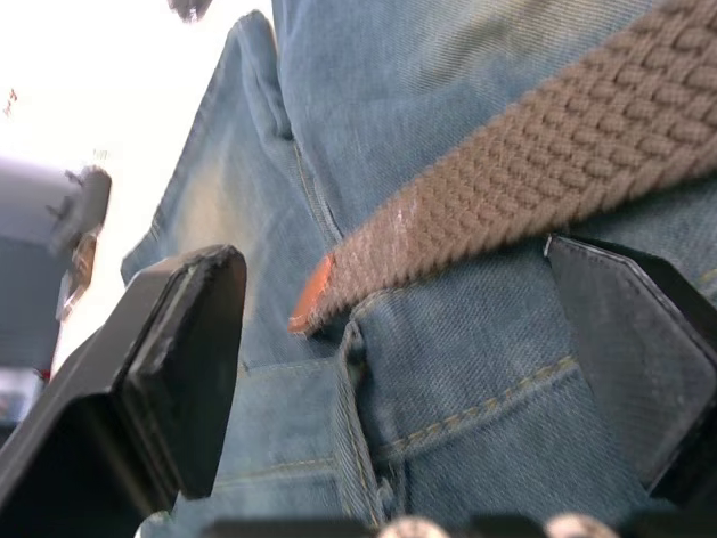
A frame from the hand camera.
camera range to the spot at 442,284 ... 12 centimeters
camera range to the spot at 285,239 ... 21 centimeters
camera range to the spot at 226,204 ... 28 centimeters
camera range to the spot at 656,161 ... 8 centimeters
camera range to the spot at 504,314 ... 11 centimeters
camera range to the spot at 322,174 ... 18 centimeters
